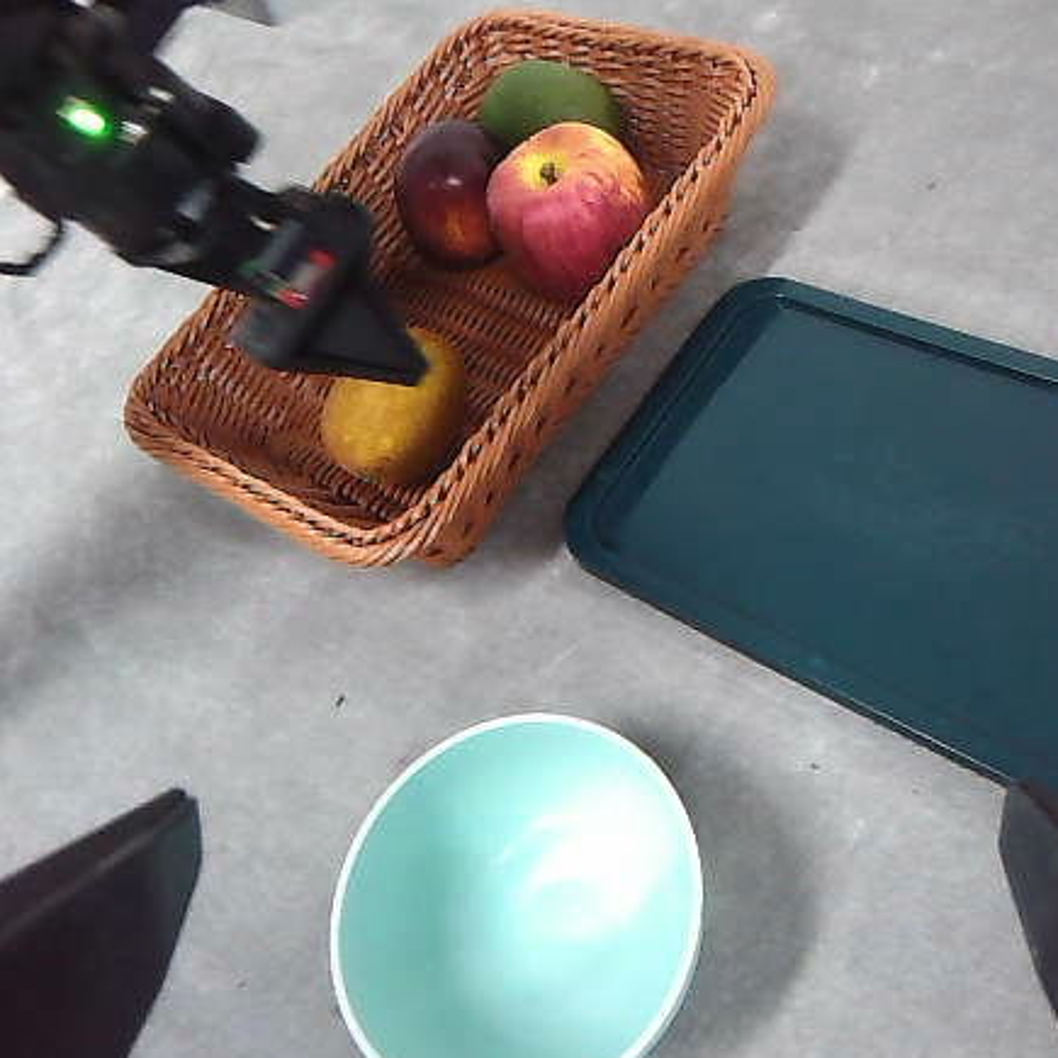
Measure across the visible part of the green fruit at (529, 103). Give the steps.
True size ≈ 6.2 cm
Edges: (481, 111), (608, 92)
Apparent size = √((608 − 481)² + (111 − 92)²) = 128 px
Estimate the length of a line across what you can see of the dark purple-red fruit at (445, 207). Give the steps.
True size ≈ 6.2 cm
Edges: (444, 261), (448, 122)
Apparent size = √((448 − 444)² + (261 − 122)²) = 139 px
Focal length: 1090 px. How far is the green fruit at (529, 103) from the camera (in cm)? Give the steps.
Depth = focal length × true size ÷ apparent size = 1090 × 6.2 ÷ 128 = 52.8 cm
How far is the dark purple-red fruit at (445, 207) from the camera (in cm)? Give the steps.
Depth = focal length × true size ÷ apparent size = 1090 × 6.2 ÷ 139 = 48.6 cm
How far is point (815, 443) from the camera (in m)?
0.449
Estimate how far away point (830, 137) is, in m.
0.542
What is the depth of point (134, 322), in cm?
62.9
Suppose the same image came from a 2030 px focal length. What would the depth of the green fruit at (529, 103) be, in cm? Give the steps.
Depth = focal length × true size ÷ apparent size = 2030 × 6.2 ÷ 128 = 98.3 cm
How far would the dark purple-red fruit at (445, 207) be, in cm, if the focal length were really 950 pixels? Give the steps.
Depth = focal length × true size ÷ apparent size = 950 × 6.2 ÷ 139 = 42.4 cm
